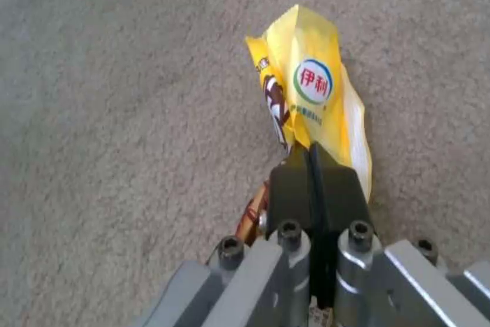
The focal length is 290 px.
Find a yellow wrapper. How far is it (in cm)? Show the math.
Position in the image: (314, 103)
Endpoints: (274, 122), (356, 94)
Span in pixels = √((356 - 274)² + (122 - 94)²) = 87 px
Physical span ≈ 4.1 cm
Distance from the camera = focal length · physical span / span in pixels = 290 · 4.1 / 87 = 13.7 cm
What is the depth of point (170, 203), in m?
0.148
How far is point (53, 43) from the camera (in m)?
0.196
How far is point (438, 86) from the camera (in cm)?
14.4
